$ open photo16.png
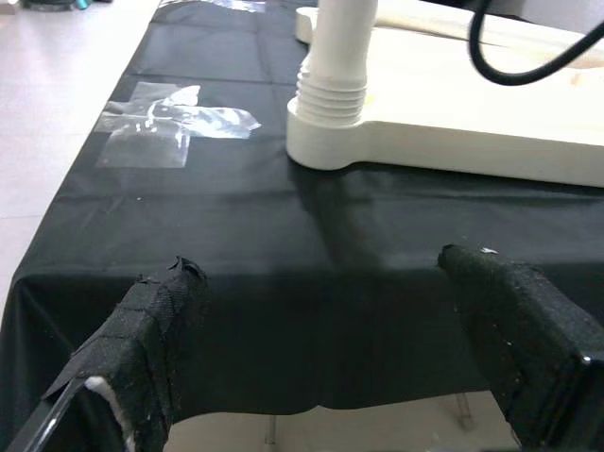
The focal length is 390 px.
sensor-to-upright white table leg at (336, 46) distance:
25.1 centimeters
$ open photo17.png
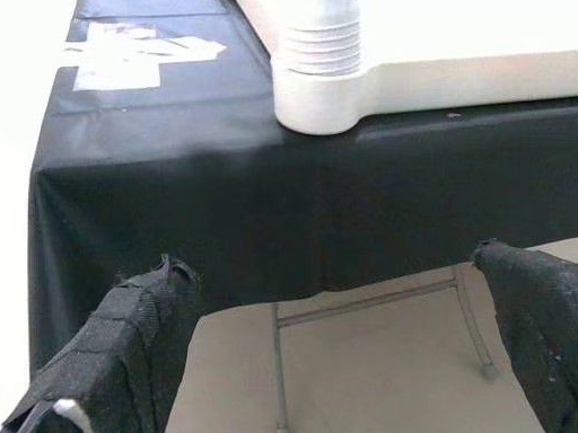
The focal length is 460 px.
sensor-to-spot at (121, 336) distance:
7.0 centimeters
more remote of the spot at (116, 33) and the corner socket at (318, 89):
the spot at (116, 33)
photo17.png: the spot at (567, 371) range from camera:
7.0 centimeters
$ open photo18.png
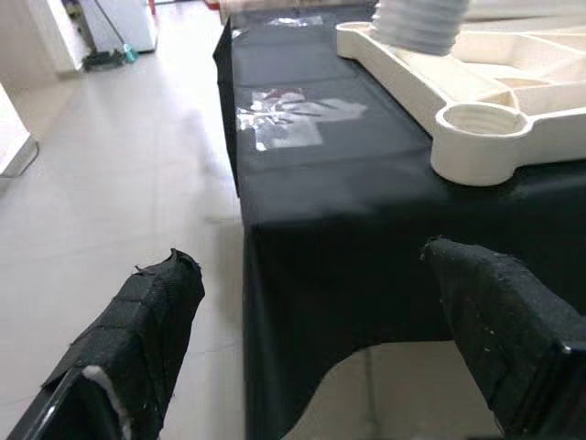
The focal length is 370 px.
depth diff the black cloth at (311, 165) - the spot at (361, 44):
-19.5 centimeters
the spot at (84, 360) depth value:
6.1 centimeters
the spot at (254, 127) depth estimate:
36.0 centimeters
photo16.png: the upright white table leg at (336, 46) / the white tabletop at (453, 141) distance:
11.7 centimeters
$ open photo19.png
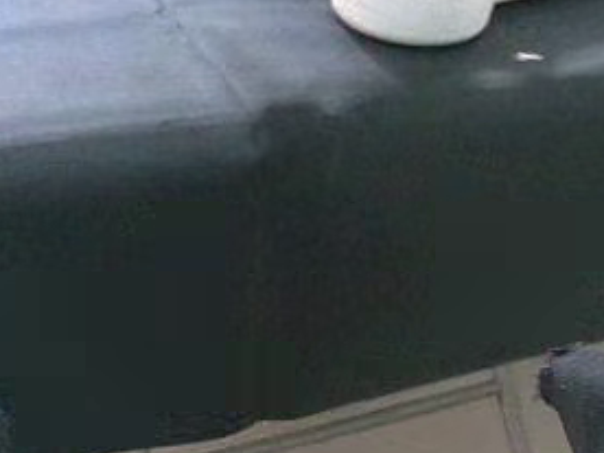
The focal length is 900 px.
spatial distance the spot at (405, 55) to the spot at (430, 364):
12.0 centimeters
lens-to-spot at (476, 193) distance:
31.9 centimeters
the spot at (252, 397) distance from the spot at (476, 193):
10.9 centimeters
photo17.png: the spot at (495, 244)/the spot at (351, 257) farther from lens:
the spot at (351, 257)
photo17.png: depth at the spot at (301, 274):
35.3 centimeters
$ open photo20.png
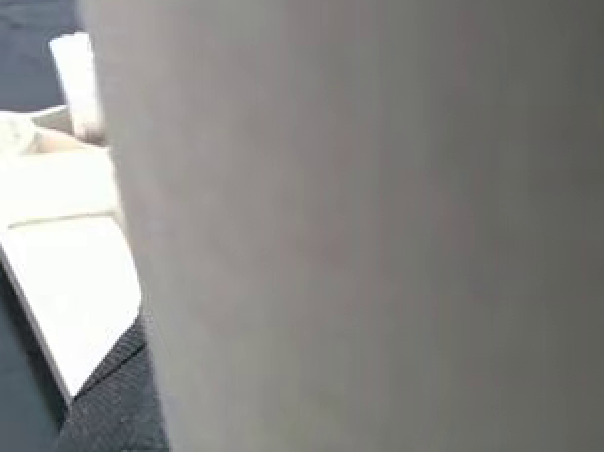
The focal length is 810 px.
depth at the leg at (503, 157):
4.3 centimeters
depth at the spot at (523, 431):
5.3 centimeters
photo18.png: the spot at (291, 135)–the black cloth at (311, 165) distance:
5.9 centimeters
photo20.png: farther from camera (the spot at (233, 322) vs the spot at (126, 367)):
the spot at (126, 367)
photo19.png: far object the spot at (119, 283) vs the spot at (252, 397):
the spot at (252, 397)
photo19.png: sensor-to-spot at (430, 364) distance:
35.2 centimeters
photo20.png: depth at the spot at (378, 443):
5.5 centimeters
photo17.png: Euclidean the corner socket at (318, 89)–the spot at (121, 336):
25.1 centimeters
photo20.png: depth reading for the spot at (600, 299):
4.7 centimeters
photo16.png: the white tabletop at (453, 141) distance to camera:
29.7 centimeters
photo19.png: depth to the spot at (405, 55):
31.7 centimeters
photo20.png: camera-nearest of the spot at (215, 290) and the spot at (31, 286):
the spot at (215, 290)
